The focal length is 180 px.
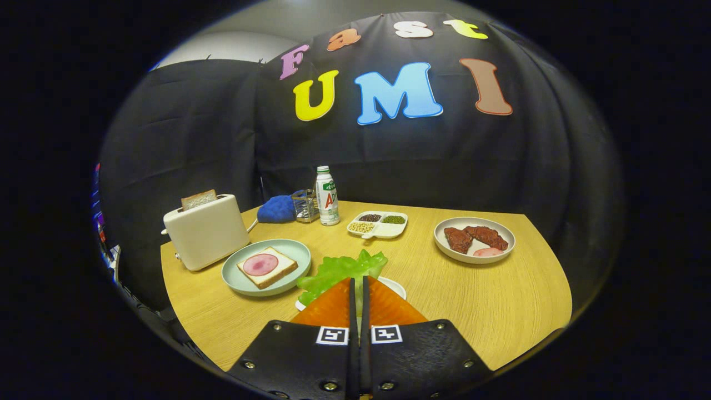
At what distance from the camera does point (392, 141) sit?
66.8 cm

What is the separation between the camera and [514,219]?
46.3 cm

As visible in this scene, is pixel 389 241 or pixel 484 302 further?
pixel 389 241

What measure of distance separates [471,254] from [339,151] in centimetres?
70.3

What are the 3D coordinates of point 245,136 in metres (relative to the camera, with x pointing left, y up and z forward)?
(0.839, 0.588, 1.028)

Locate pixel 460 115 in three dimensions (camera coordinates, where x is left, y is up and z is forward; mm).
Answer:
(-357, 380, 509)

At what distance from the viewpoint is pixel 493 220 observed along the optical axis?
1.607ft

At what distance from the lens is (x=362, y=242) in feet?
1.499

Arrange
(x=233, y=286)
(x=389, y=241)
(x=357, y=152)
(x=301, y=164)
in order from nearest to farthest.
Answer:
(x=233, y=286) → (x=389, y=241) → (x=357, y=152) → (x=301, y=164)

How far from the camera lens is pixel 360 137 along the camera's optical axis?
2.373 ft

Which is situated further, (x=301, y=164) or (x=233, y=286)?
(x=301, y=164)

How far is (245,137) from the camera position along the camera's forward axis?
102.9 cm

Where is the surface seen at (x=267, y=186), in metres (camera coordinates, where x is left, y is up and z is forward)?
(0.651, 0.165, 1.134)

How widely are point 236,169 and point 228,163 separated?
3.22 inches

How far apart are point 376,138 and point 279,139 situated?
2.069 ft

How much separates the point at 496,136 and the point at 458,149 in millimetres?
173

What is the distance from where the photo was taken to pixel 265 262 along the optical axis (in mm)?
338

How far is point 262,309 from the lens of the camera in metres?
0.225

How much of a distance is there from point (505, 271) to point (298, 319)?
1.211 ft

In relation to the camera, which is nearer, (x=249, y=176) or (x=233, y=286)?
(x=233, y=286)

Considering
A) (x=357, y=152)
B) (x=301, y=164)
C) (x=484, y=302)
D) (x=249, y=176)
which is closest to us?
(x=484, y=302)

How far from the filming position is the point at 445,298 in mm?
232

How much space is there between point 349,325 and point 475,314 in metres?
0.230
